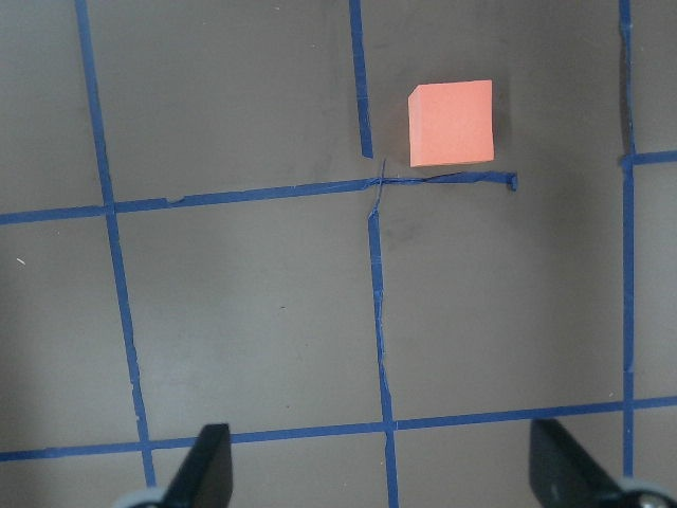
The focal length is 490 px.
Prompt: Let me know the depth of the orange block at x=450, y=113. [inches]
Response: 15.3

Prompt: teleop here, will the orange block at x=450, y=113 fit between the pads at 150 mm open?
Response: Yep

